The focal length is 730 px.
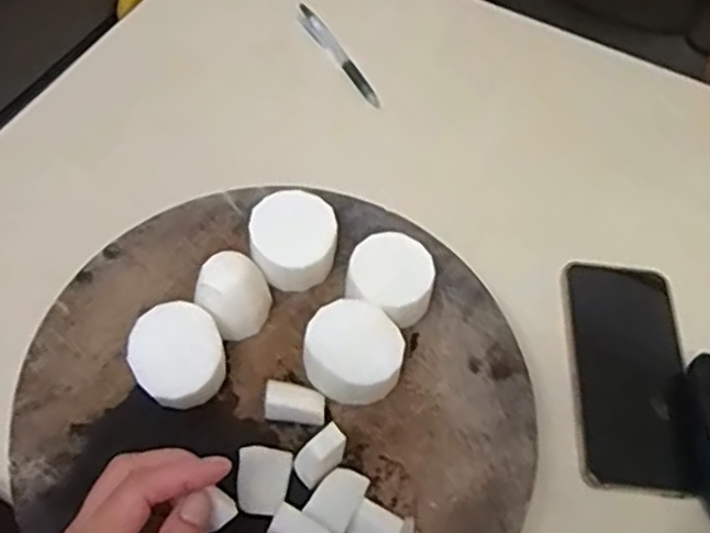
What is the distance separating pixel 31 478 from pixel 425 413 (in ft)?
0.76

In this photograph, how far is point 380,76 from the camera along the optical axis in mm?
745

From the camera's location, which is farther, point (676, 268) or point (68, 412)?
point (676, 268)

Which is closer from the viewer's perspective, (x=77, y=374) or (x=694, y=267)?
(x=77, y=374)

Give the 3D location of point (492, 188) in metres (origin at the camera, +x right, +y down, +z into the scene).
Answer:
(0.145, -0.083, 0.778)

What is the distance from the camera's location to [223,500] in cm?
36.7

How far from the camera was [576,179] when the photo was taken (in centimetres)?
75.0

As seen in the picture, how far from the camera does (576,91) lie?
2.413ft

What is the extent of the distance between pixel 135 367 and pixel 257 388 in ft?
0.25

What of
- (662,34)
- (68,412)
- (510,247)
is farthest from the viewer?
(662,34)

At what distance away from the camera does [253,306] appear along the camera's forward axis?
45.9cm

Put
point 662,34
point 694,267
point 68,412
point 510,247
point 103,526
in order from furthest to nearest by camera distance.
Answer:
point 662,34 > point 510,247 > point 694,267 > point 68,412 > point 103,526

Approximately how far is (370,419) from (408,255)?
0.339 feet

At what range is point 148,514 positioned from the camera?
0.34 meters

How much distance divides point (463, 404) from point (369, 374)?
69mm

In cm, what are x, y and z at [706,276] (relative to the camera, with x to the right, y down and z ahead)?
(32.4, 0.9, 69.2)

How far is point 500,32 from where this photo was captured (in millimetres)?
728

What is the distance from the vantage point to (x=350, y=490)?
0.41m

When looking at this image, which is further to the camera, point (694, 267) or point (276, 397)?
point (694, 267)

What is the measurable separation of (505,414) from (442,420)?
0.04m

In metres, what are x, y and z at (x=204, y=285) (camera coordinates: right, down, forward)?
(-0.092, 0.011, 0.448)

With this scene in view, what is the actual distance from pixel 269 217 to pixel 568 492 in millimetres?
259

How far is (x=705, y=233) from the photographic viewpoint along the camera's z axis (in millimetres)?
696
